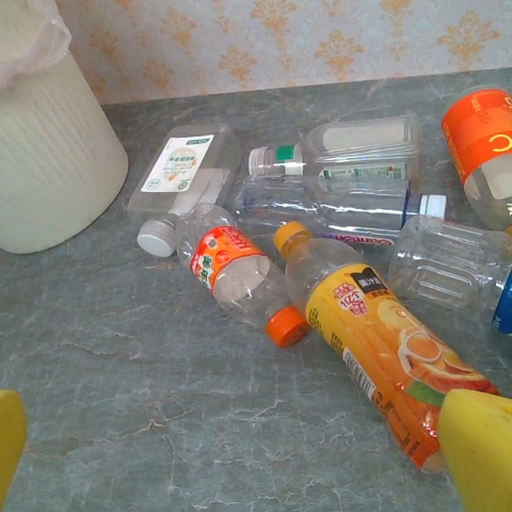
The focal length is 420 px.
If I slice the image with a vertical cut through the gripper, which piece, left or right, would not contain the yellow-orange juice bottle @ <386, 341>? Format: JSON
Answer:
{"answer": "left"}
To back off from the white-labelled bottle @ <178, 170>, should the gripper head left or right in the camera's view? Format: JSON
Answer:
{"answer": "right"}
With image x growing to the right, if the target is the orange NFC bottle @ <496, 149> and the gripper is at the white-labelled bottle @ <178, 170>, is the error (target x minus gripper x) negative or positive? Format: JSON
Answer:
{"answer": "positive"}
To make the centring error on the yellow-orange juice bottle @ <386, 341> worse, should the camera be rotated right or left? Format: JSON
Answer:
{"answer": "left"}
If this photo were rotated 180 degrees, which would then sit nearer the top edge, the orange NFC bottle @ <496, 149> or the small orange-capped bottle @ <238, 272>? Format: JSON
Answer:
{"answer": "the small orange-capped bottle"}
